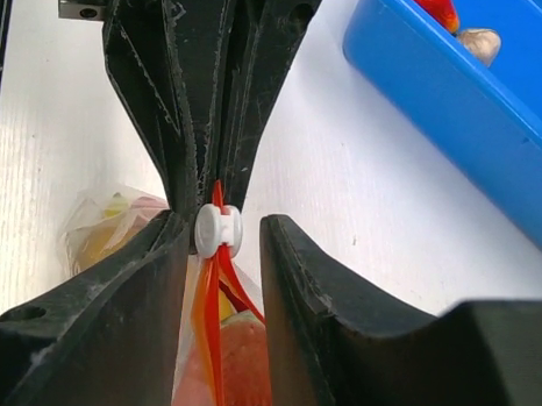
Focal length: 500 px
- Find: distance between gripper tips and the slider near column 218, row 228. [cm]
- 0.4 cm
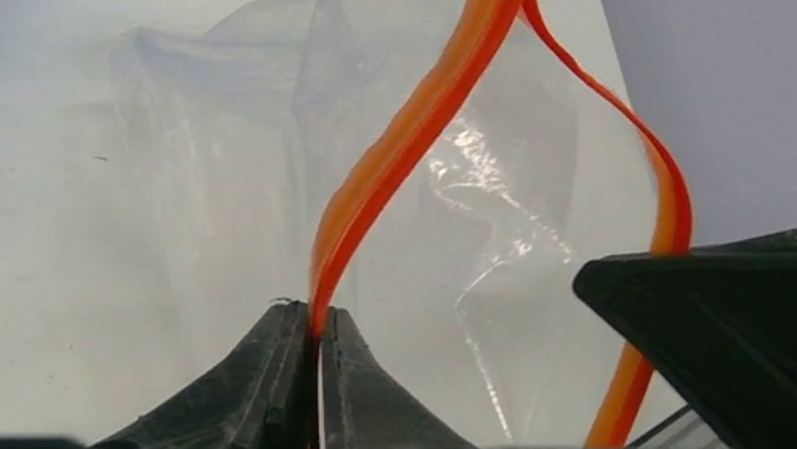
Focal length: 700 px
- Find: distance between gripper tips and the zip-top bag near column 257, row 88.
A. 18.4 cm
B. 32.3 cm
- B.
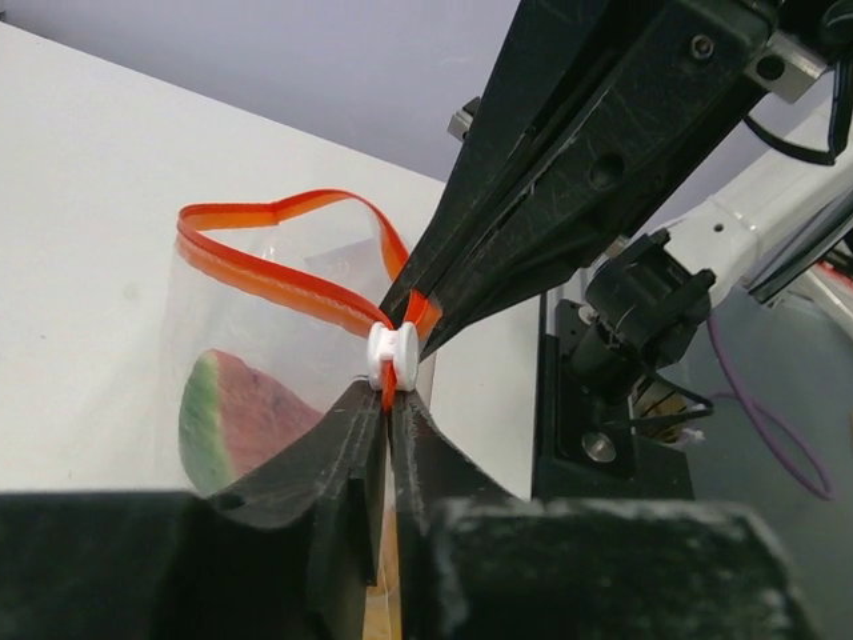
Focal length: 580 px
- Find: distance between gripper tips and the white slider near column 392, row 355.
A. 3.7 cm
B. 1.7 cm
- B.
